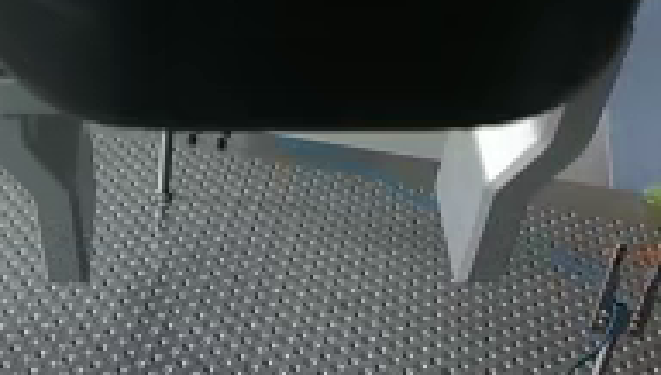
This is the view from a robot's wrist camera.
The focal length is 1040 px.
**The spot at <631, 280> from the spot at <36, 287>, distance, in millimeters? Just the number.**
496

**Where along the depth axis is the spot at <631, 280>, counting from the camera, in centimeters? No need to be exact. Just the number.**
92

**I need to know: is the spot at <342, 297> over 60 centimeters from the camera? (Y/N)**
Y.

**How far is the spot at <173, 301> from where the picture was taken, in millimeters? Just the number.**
803

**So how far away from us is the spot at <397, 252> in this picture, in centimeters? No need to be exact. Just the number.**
91

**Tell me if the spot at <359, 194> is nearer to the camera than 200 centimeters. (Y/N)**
Y.

